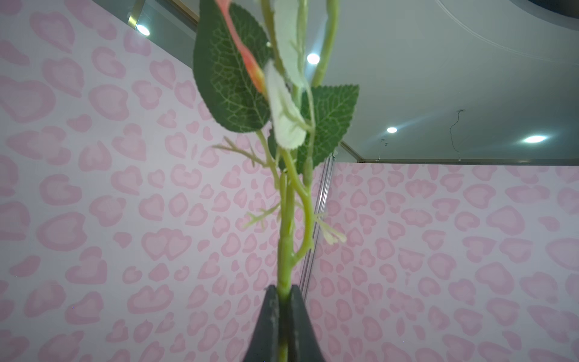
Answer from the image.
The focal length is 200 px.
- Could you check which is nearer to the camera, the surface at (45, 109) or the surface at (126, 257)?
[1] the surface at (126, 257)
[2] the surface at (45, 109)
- 2
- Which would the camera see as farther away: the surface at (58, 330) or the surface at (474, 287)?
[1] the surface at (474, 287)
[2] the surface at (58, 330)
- 1
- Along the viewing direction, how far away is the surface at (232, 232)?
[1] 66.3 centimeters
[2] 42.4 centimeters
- 1
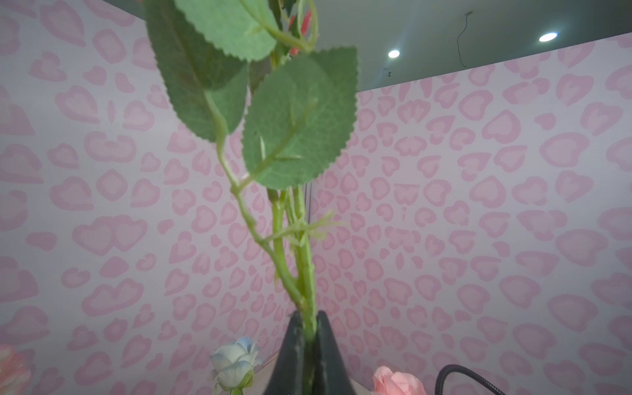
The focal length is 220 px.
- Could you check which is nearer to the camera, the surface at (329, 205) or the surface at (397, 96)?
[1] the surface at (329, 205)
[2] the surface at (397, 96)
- 2
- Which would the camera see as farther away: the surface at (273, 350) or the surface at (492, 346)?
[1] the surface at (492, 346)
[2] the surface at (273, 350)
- 2
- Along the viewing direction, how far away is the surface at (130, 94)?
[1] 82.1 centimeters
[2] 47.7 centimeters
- 2
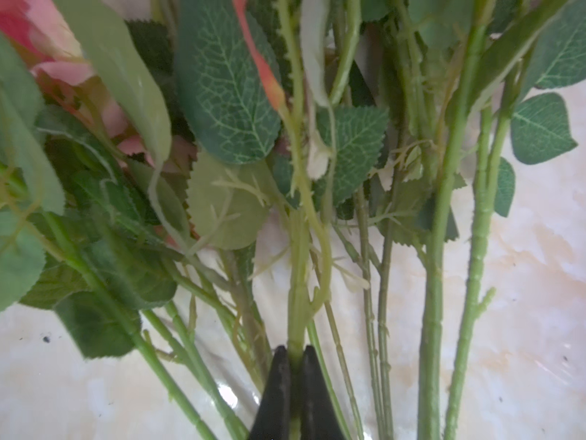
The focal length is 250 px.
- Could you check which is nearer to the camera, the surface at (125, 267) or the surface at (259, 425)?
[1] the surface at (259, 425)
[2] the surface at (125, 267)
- 1
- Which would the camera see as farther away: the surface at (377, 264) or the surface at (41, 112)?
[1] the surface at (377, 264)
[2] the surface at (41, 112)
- 1
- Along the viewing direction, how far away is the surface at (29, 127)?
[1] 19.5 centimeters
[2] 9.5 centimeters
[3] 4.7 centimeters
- 2
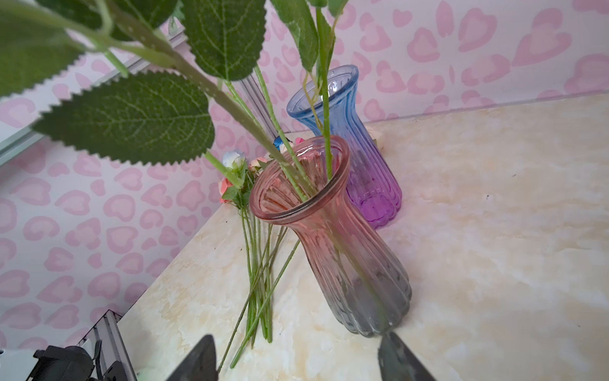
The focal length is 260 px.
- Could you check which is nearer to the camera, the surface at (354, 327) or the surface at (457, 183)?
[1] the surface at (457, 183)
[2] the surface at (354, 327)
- 2
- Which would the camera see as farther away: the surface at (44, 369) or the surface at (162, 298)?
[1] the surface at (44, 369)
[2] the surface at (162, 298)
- 2
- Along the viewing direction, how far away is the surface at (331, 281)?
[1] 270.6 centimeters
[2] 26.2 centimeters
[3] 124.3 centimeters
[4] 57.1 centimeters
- 2
